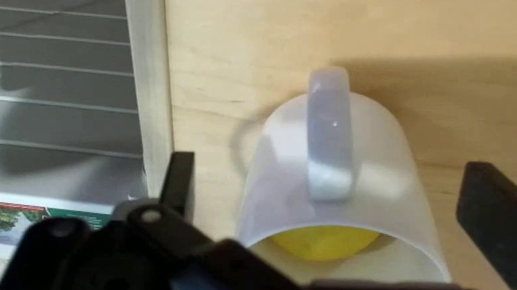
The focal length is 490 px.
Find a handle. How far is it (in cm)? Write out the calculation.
Location: (328, 103)
Edges: (307, 135), (351, 134)
Size in the image = sqrt((351 - 307)**2 + (135 - 134)**2) = 44 px
Actual size ~ 1.9 cm
Depth = focal length * actual size / size in the image = 490 * 1.9 / 44 = 21.2 cm
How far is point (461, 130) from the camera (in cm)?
28.2
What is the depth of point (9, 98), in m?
0.657
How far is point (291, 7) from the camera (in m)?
0.245
